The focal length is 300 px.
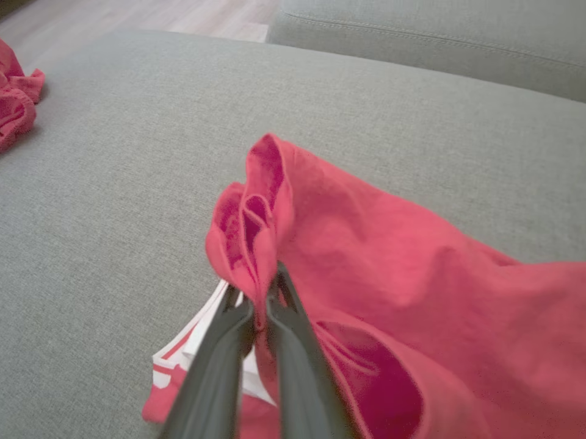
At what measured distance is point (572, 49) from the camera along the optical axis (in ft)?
1.413

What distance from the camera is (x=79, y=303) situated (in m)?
0.195

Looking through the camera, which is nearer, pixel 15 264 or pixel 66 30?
pixel 15 264

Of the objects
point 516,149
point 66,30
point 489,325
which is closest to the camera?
point 489,325

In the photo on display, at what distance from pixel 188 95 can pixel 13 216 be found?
0.205 metres

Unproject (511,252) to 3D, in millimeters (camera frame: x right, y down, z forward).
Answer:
(137, 21, 202)

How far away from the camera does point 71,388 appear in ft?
0.560

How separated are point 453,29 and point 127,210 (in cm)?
49.2

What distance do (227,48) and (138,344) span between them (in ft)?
1.186

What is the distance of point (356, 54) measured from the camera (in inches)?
19.73

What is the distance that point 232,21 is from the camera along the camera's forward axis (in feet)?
4.146

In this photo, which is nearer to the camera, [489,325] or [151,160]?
[489,325]

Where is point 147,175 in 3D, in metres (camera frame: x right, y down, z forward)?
(-0.127, -0.039, 0.254)

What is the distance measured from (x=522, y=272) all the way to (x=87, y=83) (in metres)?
0.461

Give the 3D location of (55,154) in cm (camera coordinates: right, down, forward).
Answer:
(-23.6, -6.6, 27.9)

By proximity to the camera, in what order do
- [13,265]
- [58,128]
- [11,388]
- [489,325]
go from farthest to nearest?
[58,128], [13,265], [11,388], [489,325]

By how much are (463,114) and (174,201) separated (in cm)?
25.9

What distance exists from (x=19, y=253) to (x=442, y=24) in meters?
0.581

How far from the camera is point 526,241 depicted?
0.207 meters

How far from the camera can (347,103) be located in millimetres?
299

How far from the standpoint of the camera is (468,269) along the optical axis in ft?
0.526

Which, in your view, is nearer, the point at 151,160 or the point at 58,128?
the point at 151,160

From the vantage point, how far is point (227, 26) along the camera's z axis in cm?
124.2
